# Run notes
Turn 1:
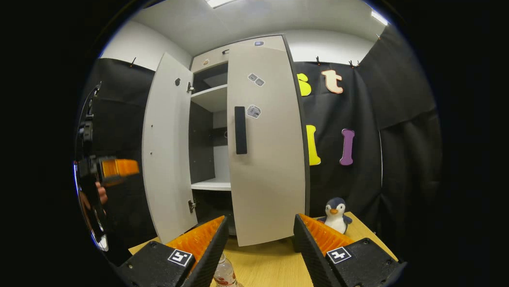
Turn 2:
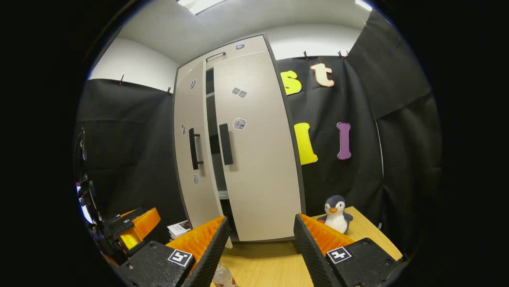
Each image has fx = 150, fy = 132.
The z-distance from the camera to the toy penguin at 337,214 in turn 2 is 452 millimetres.
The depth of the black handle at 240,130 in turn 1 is 409 millimetres.
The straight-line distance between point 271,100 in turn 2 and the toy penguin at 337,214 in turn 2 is 545 millimetres.
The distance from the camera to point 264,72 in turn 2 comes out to 475 millimetres.
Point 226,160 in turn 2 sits 431 millimetres from the camera.
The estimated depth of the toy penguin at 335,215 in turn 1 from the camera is 460 millimetres.
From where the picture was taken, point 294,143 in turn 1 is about 429 millimetres away.
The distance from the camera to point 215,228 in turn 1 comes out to 110 millimetres.
